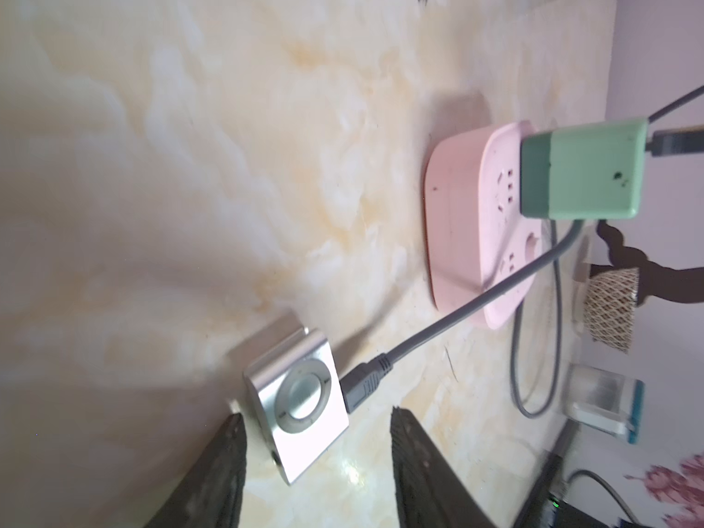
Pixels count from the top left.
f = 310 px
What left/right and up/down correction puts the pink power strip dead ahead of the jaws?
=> 7.8 centimeters to the right and 3.0 centimeters up in the gripper frame.
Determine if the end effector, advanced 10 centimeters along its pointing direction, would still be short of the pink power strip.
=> No
